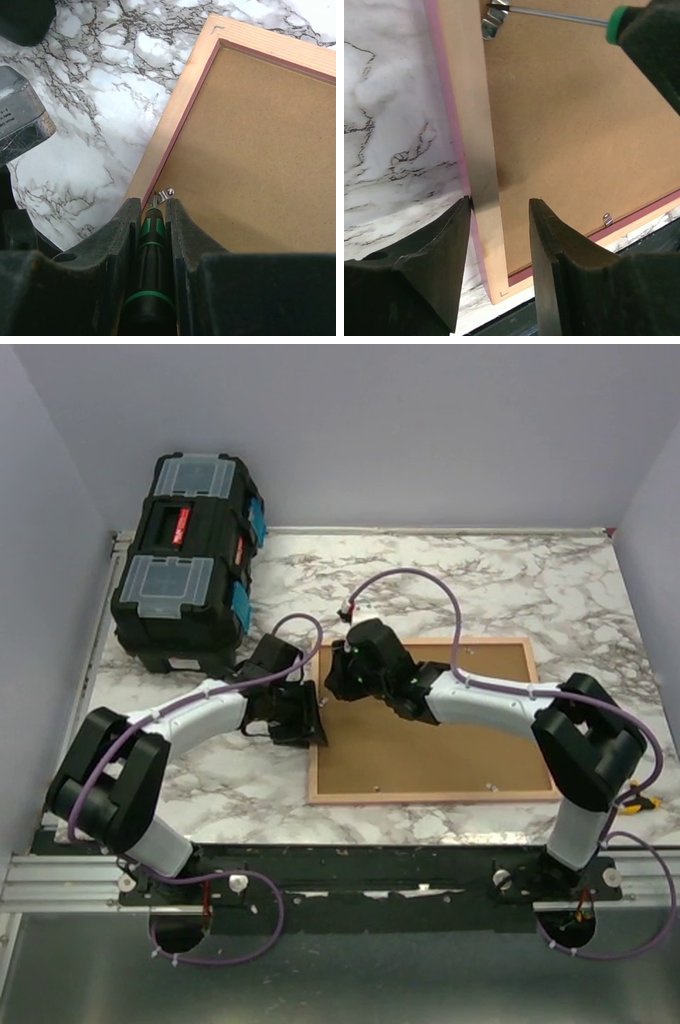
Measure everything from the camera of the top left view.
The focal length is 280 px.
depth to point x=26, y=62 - 273 millimetres
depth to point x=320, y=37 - 193 millimetres
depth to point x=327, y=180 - 181 millimetres
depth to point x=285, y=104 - 191 millimetres
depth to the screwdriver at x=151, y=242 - 108 millimetres
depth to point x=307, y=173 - 185 millimetres
